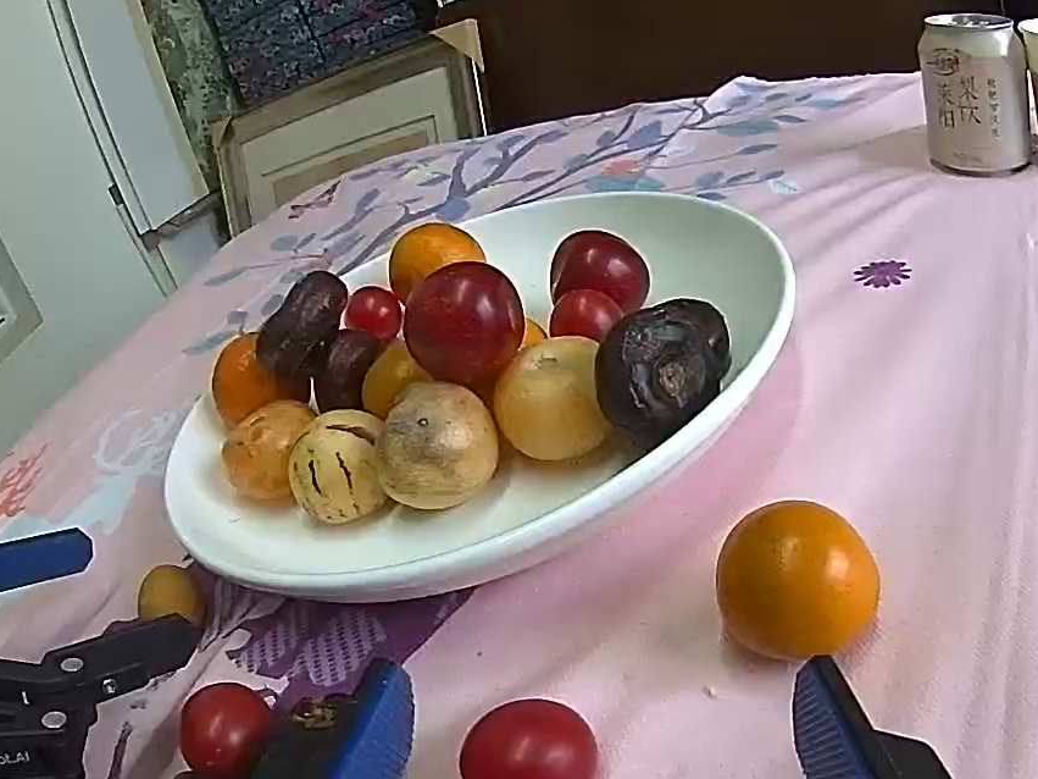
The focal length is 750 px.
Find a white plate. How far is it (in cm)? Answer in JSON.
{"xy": [706, 250], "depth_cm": 30.3}
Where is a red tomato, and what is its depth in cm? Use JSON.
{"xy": [529, 757], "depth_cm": 15.0}
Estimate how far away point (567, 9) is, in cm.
107.2
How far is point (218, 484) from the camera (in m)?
0.275
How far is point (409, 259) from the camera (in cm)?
32.8
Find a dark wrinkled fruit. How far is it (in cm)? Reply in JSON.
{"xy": [306, 321], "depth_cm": 25.9}
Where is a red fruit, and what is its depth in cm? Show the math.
Pixel: (462, 316)
Edge pixels: (464, 261), (464, 385)
Size in pixels = 385 - 261 = 124 px
True size: about 3.9 cm
Depth = focal length * true size / size in pixels = 750 * 3.9 / 124 = 23.6 cm
